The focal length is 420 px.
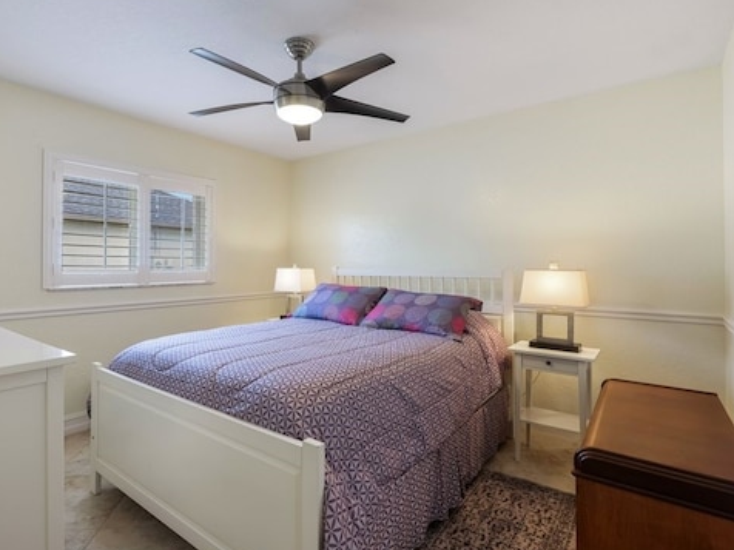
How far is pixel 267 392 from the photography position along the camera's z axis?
1.57 meters

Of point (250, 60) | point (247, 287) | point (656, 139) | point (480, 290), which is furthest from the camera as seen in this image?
point (247, 287)

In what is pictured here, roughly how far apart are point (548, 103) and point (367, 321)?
210 centimetres

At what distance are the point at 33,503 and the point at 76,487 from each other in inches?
53.9

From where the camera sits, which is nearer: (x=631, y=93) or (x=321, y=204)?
(x=631, y=93)

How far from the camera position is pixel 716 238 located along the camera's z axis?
2647 millimetres

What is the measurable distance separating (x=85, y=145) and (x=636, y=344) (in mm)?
4145

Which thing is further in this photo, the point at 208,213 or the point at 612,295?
the point at 208,213

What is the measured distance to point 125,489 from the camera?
1.98 m

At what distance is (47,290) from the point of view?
9.14 ft

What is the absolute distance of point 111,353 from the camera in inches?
124

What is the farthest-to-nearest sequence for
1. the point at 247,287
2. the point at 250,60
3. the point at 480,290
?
the point at 247,287 → the point at 480,290 → the point at 250,60

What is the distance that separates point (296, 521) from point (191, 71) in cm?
249

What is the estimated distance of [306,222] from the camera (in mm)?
4612

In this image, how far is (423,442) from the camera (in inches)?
73.5

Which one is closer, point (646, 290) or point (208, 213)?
point (646, 290)

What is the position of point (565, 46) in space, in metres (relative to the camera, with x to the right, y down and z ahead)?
(1.08, -1.26, 2.32)

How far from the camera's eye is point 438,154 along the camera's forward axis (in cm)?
367

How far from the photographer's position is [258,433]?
146cm

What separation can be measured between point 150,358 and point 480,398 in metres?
1.84

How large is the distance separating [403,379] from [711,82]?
261cm

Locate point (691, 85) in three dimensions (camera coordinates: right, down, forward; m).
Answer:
(2.00, -1.18, 2.66)

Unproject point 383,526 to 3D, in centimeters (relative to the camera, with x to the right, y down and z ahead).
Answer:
(5, 91, 155)
